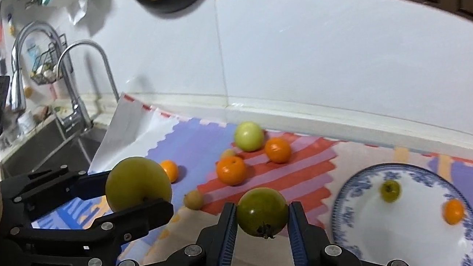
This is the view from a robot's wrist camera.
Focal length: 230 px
<question>Jaw opening for the small orange @ (278, 149)?
A: 2 centimetres
B: 4 centimetres</question>
<answer>B</answer>
<question>between the small orange @ (278, 149) and the blue-patterned white plate @ (407, 230) which is further from camera
A: the blue-patterned white plate
B: the small orange</question>
<answer>B</answer>
